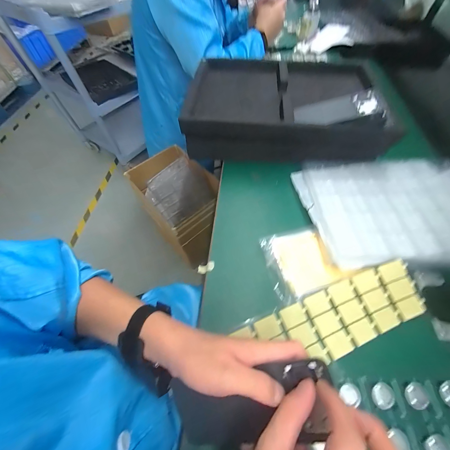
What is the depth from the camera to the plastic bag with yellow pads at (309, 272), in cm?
33.4
